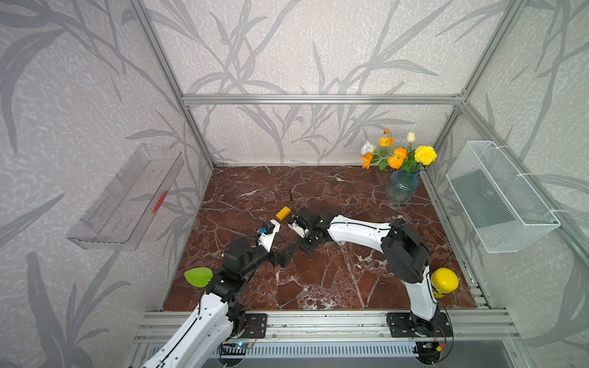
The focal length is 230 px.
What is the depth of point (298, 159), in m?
1.25
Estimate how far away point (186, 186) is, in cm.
103.9
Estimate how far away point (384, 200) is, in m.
1.09
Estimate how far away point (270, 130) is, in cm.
110.5
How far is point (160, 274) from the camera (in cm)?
85.8
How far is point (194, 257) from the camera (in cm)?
90.9
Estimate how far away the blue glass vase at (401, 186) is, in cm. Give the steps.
Opposite edges: (386, 184), (416, 188)
Physical size ≈ 12.7 cm
Size in pixels = √((416 − 386)² + (188 − 184)²) = 30 px
Depth = focal length × physical size / size in pixels = 230 × 12.7 / 30 = 97.4 cm
